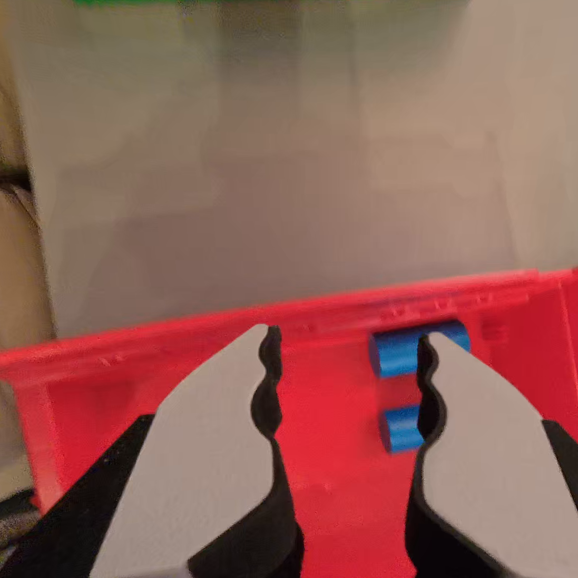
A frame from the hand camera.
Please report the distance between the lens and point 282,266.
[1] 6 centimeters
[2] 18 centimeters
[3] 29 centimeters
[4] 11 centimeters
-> 3
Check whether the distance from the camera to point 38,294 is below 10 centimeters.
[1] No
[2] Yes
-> 1
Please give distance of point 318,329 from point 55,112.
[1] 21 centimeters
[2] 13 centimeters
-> 1
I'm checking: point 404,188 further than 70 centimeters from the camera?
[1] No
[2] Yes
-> 1
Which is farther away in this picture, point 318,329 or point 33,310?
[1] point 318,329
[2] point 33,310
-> 2
